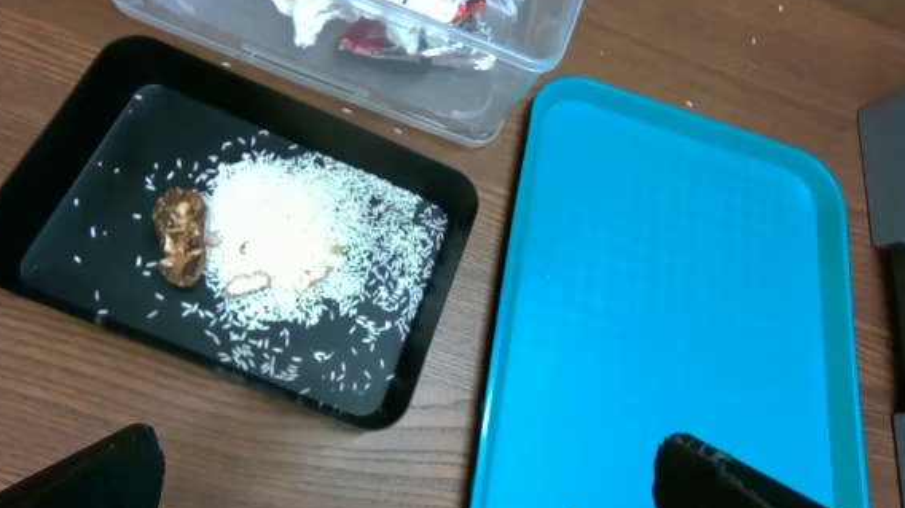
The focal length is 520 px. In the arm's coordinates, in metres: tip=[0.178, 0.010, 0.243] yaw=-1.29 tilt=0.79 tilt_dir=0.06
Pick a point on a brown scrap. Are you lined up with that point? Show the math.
Brown scrap: at (180, 207)
Spot straight below the gripper: (322, 441)
Offset right in the image ~ -0.100 m
Offset up in the image ~ 0.139 m
Image right, in the arm's axes = (cos(yaw), sin(yaw)) = (cos(-1.29), sin(-1.29)) = (0.277, -0.961)
Image up, in the arm's axes = (-sin(yaw), cos(yaw)) = (0.961, 0.277)
Move = offset right * image right + offset up * image up = -0.100 * (0.277, -0.961) + 0.139 * (0.961, 0.277) = (0.106, 0.135) m
Goal = tip + move = (0.178, 0.010) + (0.106, 0.135) = (0.284, 0.145) m
Distance to move = sqrt(0.106**2 + 0.135**2) = 0.172 m
Lined up (within 0.02 m)? 0.172 >= 0.02, so no
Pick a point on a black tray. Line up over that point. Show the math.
Black tray: at (156, 104)
Spot straight below the gripper: (322, 441)
Offset right in the image ~ -0.134 m
Offset up in the image ~ 0.229 m
Image right, in the arm's axes = (cos(yaw), sin(yaw)) = (cos(-1.29), sin(-1.29)) = (0.277, -0.961)
Image up, in the arm's axes = (-sin(yaw), cos(yaw)) = (0.961, 0.277)
Move = offset right * image right + offset up * image up = -0.134 * (0.277, -0.961) + 0.229 * (0.961, 0.277) = (0.183, 0.192) m
Goal = tip + move = (0.178, 0.010) + (0.183, 0.192) = (0.361, 0.202) m
Distance to move = sqrt(0.183**2 + 0.192**2) = 0.265 m
Already lined up (within 0.02 m)? 0.265 >= 0.02, so no
